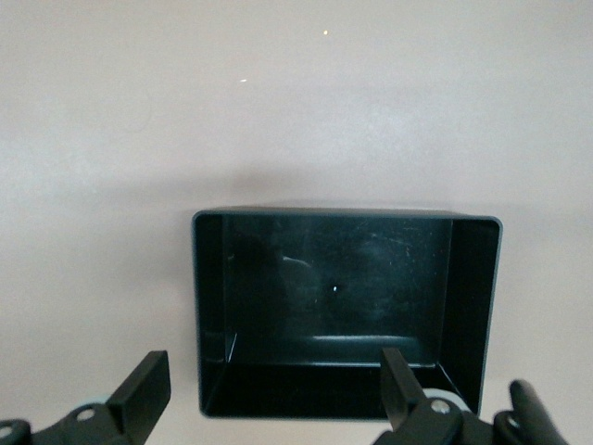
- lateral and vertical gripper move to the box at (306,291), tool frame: Move the gripper 1 inch to the right and 3 inches down.
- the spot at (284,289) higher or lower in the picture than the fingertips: Higher.
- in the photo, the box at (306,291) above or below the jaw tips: Above.
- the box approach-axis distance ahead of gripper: 12 inches.
